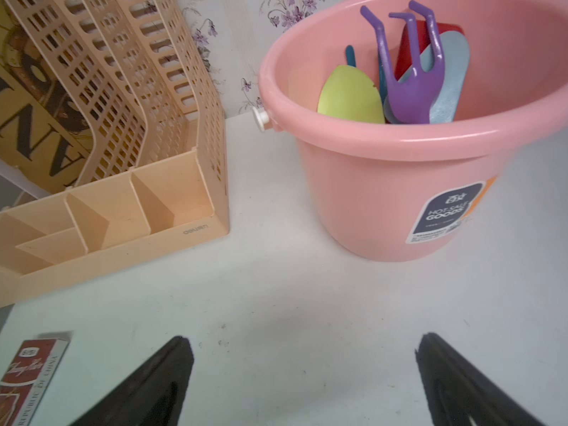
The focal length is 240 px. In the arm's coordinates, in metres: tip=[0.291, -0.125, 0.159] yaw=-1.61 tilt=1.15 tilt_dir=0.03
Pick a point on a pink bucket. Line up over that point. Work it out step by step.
Pink bucket: at (374, 192)
Going straight down, the gripper lands at: (333, 383)
Error right in the picture: about 0.044 m
Error up in the picture: about 0.089 m
Picture right, in the arm's axes = (cos(yaw), sin(yaw)) = (cos(-1.61), sin(-1.61)) = (-0.039, -0.999)
Picture up, in the arm's axes = (-sin(yaw), cos(yaw)) = (0.999, -0.039)
Move = error right * picture right + error up * picture up = 0.044 * (-0.039, -0.999) + 0.089 * (0.999, -0.039) = (0.087, -0.047) m
New position = tip + move = (0.291, -0.125) + (0.087, -0.047) = (0.378, -0.172) m
Length of the move = sqrt(0.087^2 + (-0.047)^2) = 0.099 m
Lined up to begin with (within 0.02 m)? 0.099 >= 0.02, so no
